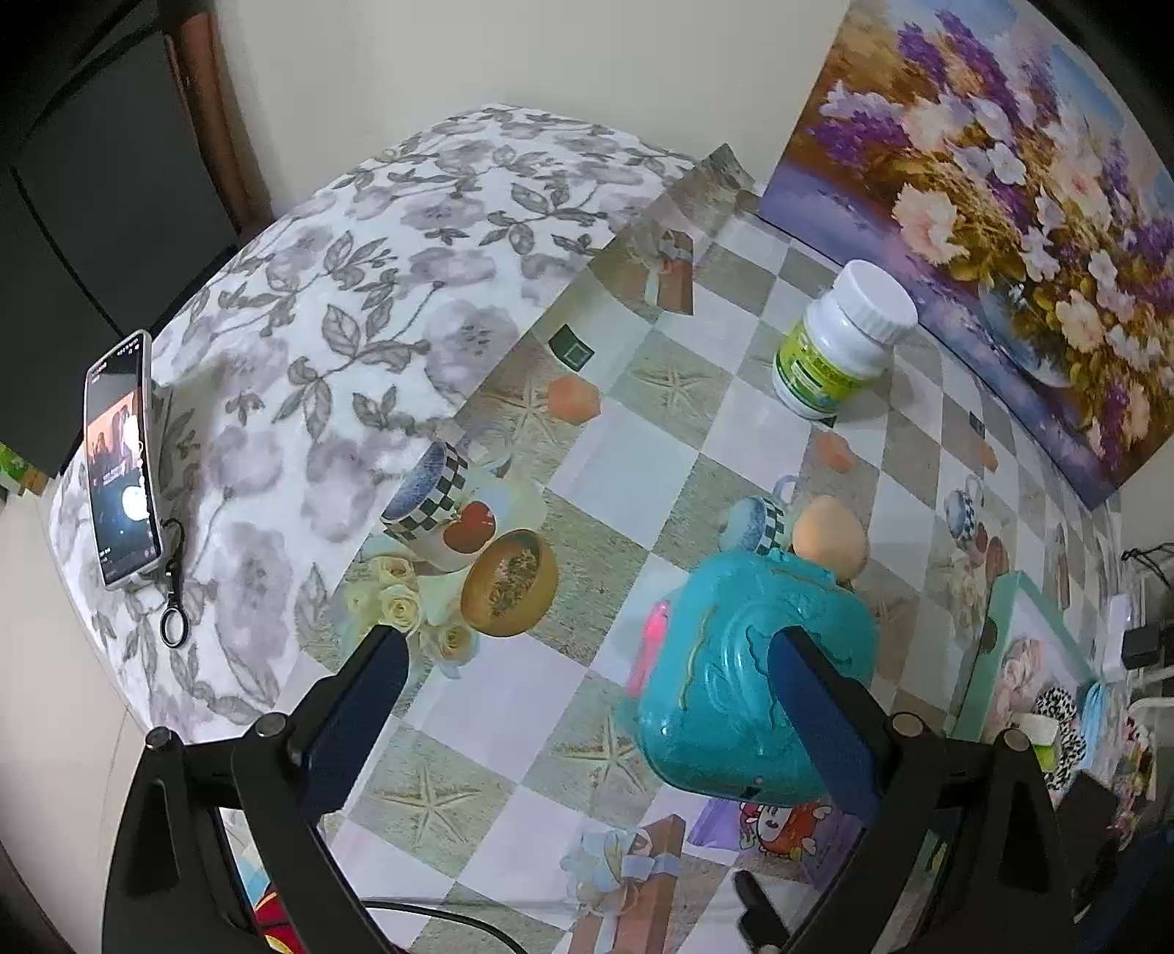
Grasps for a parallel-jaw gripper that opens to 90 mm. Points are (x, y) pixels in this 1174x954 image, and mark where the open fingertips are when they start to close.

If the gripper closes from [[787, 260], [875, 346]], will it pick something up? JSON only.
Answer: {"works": false, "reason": "finger_hits_object"}

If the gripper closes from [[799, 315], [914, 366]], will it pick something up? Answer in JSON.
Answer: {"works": true}

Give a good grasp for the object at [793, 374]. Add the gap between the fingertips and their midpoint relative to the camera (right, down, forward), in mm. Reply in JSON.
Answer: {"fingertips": [[809, 284], [903, 372]], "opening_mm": 75, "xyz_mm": [157, -102, 210]}

